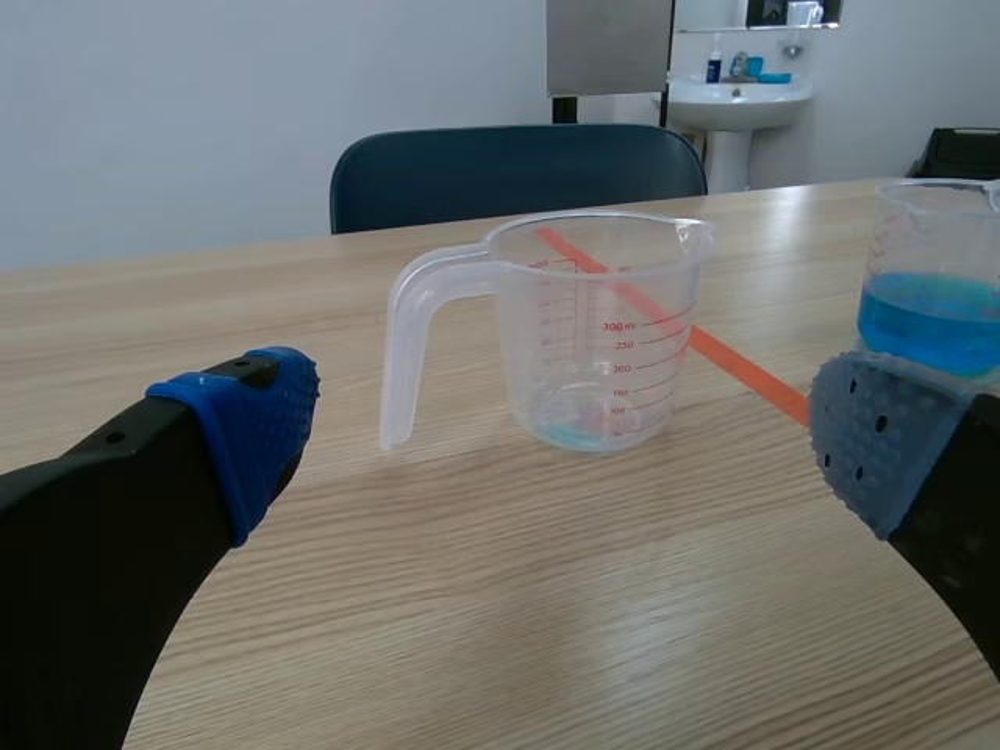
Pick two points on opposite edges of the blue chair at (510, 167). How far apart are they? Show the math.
Physical span ≈ 43.3 cm
Opposite edges: (331, 187), (693, 148)
Span in the image = √((693 − 331)² + (187 − 148)²) = 364 px
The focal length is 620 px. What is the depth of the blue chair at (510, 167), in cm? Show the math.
Distance = focal length × physical span / span in the image = 620 × 43.3 / 364 = 73.8 cm
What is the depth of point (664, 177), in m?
0.746
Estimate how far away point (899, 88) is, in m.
1.884
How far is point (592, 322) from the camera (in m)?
0.226
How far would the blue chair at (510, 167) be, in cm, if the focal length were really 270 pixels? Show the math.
Distance = focal length × physical span / span in the image = 270 × 43.3 / 364 = 32.1 cm
